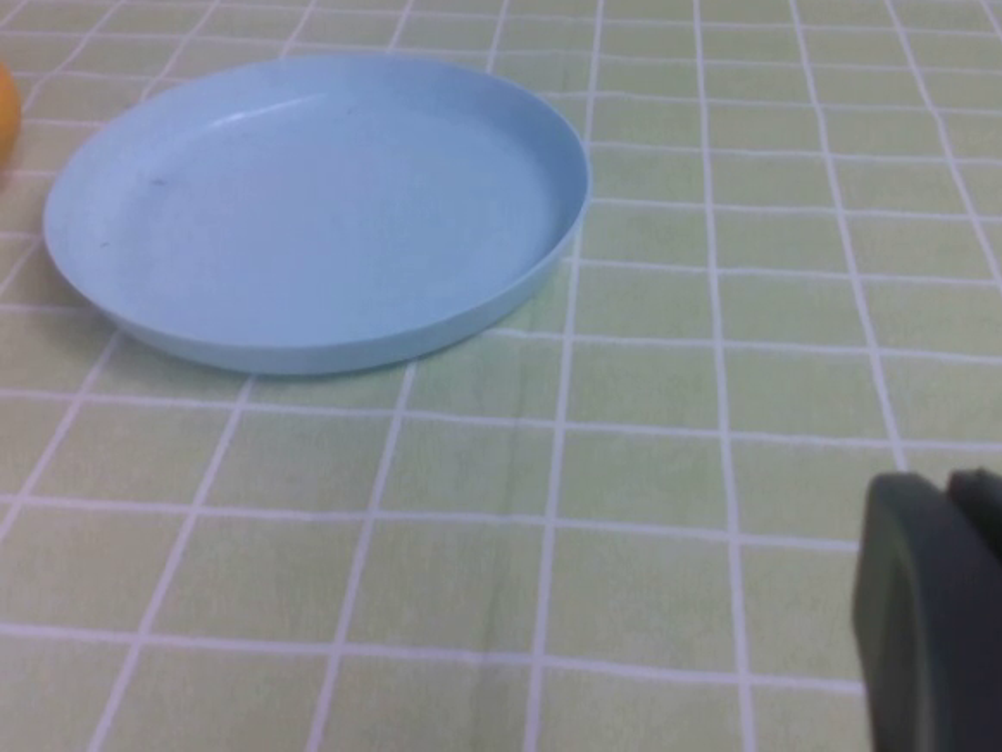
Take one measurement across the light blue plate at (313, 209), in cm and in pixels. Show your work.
Actual size ~ 17.8 cm
Edge pixels: (43, 224), (583, 206)
Size in pixels = sqrt((583 - 43)**2 + (224 - 206)**2) = 540 px
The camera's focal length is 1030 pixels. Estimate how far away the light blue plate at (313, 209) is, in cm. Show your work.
Depth = focal length * actual size / size in pixels = 1030 * 17.8 / 540 = 34.0 cm
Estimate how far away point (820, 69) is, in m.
0.463
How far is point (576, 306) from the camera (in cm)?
34.4
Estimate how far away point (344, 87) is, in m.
0.427
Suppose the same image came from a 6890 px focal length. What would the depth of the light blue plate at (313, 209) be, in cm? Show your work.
Depth = focal length * actual size / size in pixels = 6890 * 17.8 / 540 = 227.1 cm
